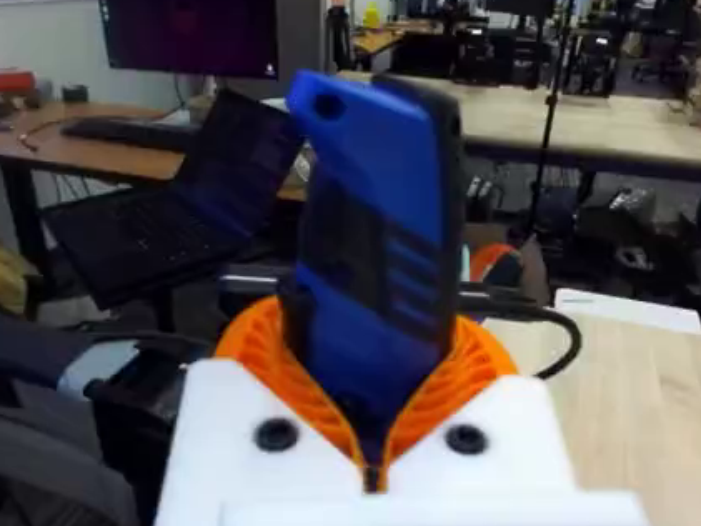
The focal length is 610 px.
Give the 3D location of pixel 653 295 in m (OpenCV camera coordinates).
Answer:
(1.215, 0.130, 2.425)

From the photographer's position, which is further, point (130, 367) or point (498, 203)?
point (498, 203)

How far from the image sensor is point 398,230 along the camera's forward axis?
6.00 inches

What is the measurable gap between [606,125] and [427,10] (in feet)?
9.50

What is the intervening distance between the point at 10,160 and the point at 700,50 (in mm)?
2372

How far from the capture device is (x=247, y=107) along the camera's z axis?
1.03 meters

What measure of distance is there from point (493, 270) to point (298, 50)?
2.21 metres

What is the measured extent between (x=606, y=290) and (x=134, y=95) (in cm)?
221.5

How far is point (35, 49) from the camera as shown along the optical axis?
7.371ft

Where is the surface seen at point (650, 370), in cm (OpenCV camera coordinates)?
(36.1, 13.0, 72.9)

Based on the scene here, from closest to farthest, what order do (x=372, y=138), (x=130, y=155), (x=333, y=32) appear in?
(x=372, y=138) < (x=130, y=155) < (x=333, y=32)

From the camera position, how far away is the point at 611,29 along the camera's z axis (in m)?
3.00

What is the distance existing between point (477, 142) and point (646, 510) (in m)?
1.60

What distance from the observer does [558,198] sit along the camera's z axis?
3.17 meters

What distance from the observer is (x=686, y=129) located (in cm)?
224.9

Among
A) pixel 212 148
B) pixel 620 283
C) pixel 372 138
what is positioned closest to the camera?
pixel 372 138

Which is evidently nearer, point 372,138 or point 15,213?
point 372,138

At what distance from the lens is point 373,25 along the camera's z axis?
4.55m

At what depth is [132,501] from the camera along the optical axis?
1.257 ft

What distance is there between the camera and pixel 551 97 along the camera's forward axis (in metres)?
1.92

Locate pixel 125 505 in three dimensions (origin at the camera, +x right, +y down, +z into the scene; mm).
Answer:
(-143, 155, 389)

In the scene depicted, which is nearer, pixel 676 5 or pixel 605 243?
pixel 605 243

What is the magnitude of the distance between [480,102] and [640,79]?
376.9 centimetres
